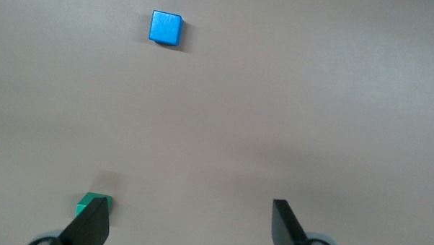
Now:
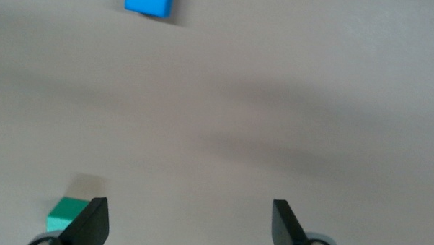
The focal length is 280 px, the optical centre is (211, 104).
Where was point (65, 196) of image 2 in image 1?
[89, 191]
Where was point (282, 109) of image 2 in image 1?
[264, 114]
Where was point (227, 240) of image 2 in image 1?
[224, 230]
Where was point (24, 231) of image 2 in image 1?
[51, 225]
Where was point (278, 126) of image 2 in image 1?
[262, 128]
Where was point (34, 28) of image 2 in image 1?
[79, 55]
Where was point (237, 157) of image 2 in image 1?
[231, 154]
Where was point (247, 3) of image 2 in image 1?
[234, 35]
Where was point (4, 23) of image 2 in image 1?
[57, 52]
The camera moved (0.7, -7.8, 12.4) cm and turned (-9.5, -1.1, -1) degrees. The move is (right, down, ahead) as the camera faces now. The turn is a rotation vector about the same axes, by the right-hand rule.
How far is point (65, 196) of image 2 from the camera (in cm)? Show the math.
Match in image 1: (89, 191)
Lens distortion: small
With the camera's turn undone = (89, 191) rotated by (9.5, 1.1, 1) degrees = (98, 140)
Parallax in y = 140 - 196 = -56 px
Pixels from centre = 140 - 104 = 36 px
Depth = (focal length * move down - pixels from centre * move ahead) / parallax = (280 * (-7.8) - 36 * 12.4) / (-56) = (-2184 - 446.4) / (-56) = -2630.4 / (-56) = 47.0 cm
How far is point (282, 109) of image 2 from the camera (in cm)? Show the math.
Match in image 1: (264, 114)
Lens distortion: small
With the camera's turn undone = (264, 114) rotated by (9.5, 1.1, 1) degrees = (270, 68)
Parallax in y = 68 - 109 = -41 px
Pixels from centre = 68 - 104 = -36 px
Depth = (focal length * move down - pixels from centre * move ahead) / parallax = (280 * (-7.8) - (-36) * 12.4) / (-41) = (-2184 - (-446.4)) / (-41) = -1737.6 / (-41) = 42.4 cm
